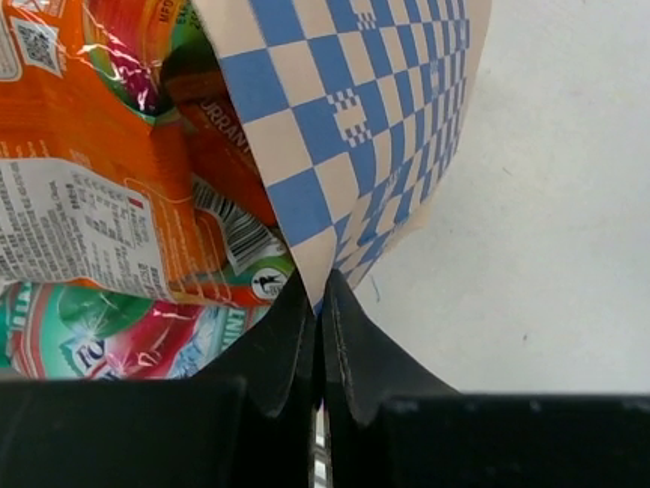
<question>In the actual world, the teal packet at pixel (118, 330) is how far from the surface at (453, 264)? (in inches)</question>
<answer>13.6 inches</answer>
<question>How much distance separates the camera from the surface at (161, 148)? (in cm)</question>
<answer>14.1 centimetres</answer>
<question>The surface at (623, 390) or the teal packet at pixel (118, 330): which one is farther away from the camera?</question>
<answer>the surface at (623, 390)</answer>
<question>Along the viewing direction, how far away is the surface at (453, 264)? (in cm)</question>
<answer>50.0 centimetres</answer>
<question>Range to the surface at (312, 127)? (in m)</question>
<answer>0.121 metres</answer>
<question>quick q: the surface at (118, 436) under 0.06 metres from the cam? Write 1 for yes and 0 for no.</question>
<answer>1</answer>
